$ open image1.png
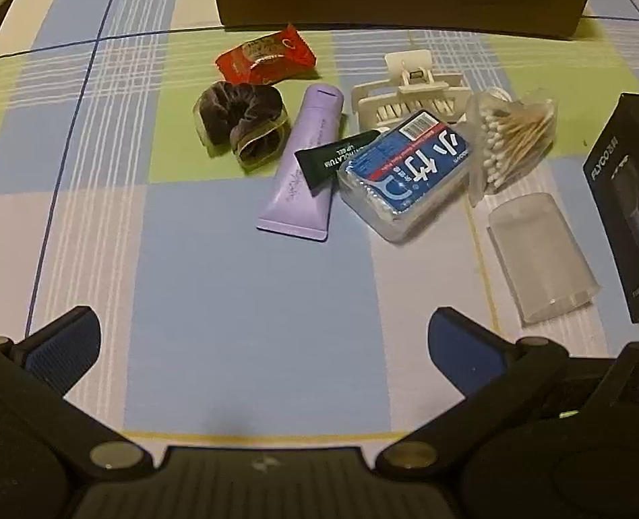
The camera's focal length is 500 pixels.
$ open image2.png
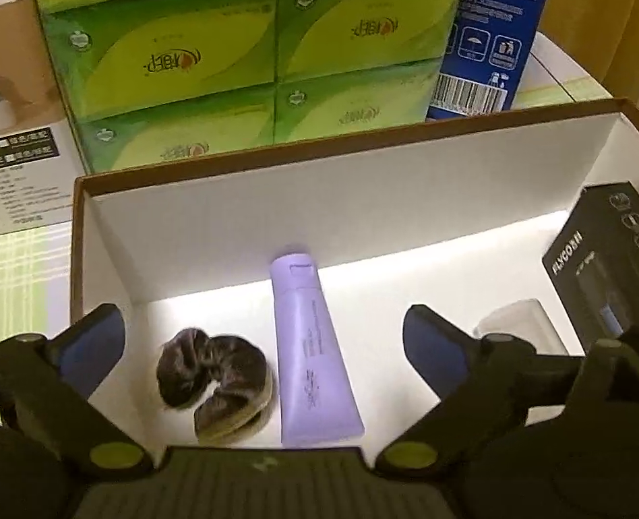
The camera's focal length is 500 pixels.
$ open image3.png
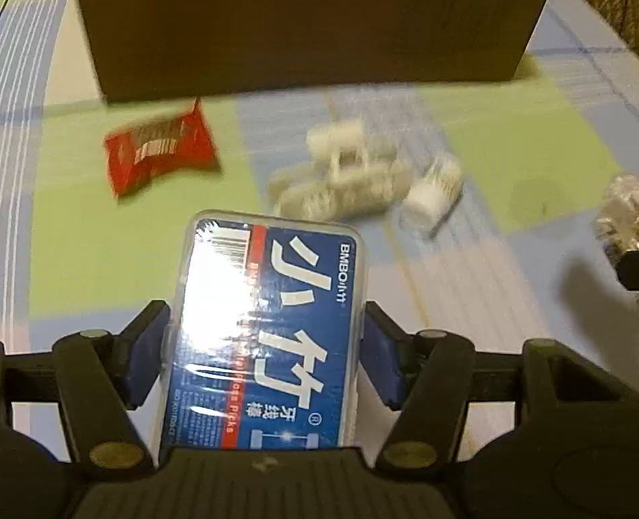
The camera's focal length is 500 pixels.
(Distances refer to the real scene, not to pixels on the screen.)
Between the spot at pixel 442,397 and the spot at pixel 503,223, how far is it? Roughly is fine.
~260 mm
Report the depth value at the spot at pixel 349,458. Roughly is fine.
~65 mm
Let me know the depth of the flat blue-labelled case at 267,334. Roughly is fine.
~134 mm
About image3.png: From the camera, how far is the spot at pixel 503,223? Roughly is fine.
~317 mm
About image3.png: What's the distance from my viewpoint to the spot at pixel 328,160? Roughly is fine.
~275 mm
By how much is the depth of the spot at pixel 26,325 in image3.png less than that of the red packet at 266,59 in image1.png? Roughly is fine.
112 mm
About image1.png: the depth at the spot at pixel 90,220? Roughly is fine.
~317 mm
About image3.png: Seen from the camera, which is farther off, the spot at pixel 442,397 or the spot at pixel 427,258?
The spot at pixel 427,258
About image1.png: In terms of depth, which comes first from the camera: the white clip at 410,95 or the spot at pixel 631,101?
The spot at pixel 631,101
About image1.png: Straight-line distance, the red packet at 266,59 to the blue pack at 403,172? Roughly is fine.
~144 mm
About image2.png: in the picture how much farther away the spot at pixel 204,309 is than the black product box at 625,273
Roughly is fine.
~48 mm
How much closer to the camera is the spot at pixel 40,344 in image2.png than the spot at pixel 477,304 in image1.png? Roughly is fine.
200 mm
